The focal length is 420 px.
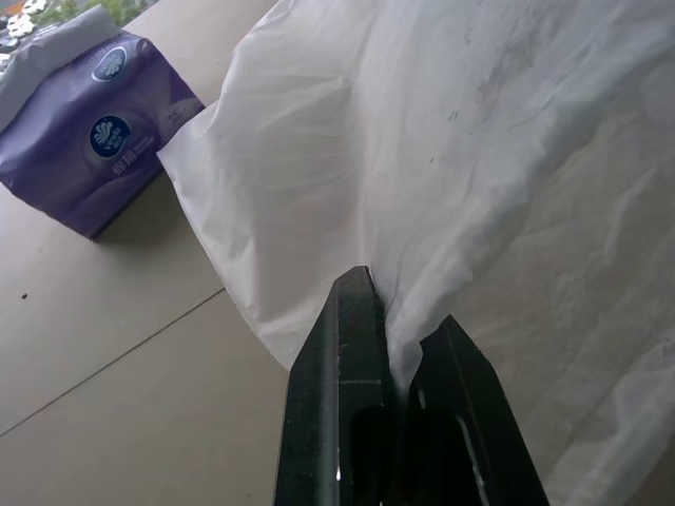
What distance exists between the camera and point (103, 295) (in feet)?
0.809

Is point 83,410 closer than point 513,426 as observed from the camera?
No

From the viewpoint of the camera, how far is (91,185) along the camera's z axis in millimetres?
222

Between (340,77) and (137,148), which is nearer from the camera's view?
(340,77)

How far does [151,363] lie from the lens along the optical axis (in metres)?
0.206

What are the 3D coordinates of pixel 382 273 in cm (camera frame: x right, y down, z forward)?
(0.9, 0.4, 8.0)

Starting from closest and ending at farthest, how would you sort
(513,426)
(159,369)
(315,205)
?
(513,426) < (315,205) < (159,369)

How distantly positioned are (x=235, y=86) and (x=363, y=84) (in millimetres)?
57

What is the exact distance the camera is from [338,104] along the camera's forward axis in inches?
5.77

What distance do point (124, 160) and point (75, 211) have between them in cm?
3.8

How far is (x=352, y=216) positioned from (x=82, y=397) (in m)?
0.187

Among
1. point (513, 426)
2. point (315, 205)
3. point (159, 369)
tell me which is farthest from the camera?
point (159, 369)

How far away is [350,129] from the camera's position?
0.139 metres

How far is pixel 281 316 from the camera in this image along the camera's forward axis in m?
0.124

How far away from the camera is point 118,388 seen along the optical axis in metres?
0.208

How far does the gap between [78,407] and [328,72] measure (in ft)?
0.678

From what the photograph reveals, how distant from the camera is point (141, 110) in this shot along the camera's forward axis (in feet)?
0.708

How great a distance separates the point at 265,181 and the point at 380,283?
2.92 inches

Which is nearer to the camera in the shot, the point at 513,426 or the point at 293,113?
the point at 513,426

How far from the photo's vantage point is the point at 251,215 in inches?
5.25

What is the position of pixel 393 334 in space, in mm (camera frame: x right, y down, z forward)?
(9, 13, 66)

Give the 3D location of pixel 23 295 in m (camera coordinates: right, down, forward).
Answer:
(-0.213, 0.029, 0.280)

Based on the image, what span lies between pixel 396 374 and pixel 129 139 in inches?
8.53
